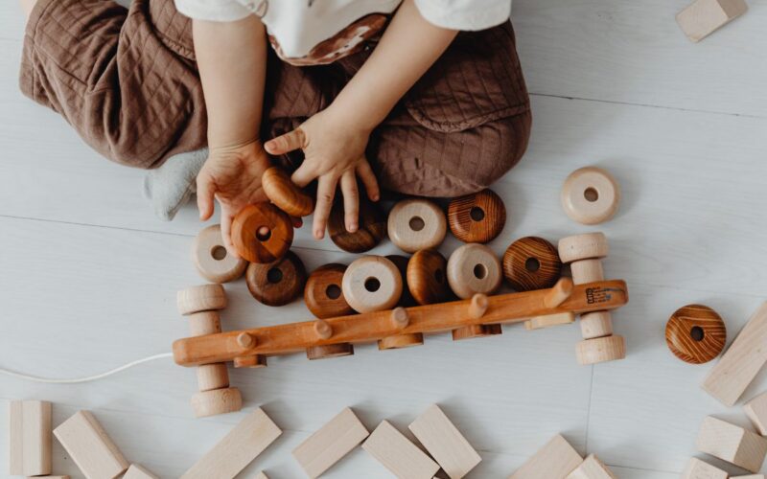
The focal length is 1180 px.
As far as I can tell, the wooden disc with hole at 259,240 is 99.3 cm from the camera.
For the wooden disc with hole at 259,240, the width is 5.1 cm.
A ruler laid along the wooden peg rail would read about 38.2 cm.
The vector from the wooden disc with hole at 259,240 to the wooden peg rail at 384,322 has a length of 12.6 cm.
